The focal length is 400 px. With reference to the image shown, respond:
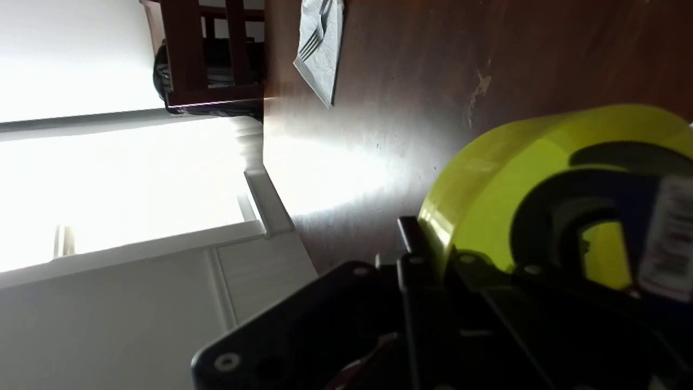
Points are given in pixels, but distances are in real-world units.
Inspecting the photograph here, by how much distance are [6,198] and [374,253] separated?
1.870 meters

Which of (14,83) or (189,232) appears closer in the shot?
(189,232)

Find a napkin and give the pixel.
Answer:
[327, 60]

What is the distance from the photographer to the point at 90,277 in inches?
56.74

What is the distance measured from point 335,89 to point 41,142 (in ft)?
6.559

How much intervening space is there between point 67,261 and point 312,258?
113.8 centimetres

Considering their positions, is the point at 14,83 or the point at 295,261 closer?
the point at 295,261

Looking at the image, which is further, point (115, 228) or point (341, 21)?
point (115, 228)

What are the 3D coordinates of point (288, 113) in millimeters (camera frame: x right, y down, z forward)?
(-121, -167, 787)

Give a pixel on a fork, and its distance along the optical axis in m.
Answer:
[318, 33], 0.581 m

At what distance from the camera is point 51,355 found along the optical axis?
125.5cm

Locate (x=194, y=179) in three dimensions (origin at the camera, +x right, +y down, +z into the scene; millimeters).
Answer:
(-736, -88, 1893)

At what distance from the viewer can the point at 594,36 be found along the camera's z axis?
0.237m

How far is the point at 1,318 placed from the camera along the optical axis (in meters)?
1.303

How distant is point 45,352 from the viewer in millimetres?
1259

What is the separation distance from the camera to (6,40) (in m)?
1.790

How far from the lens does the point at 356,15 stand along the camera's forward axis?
47.9 cm

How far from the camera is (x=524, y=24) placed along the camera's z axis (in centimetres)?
27.6

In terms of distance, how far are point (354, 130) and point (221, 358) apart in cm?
47.6
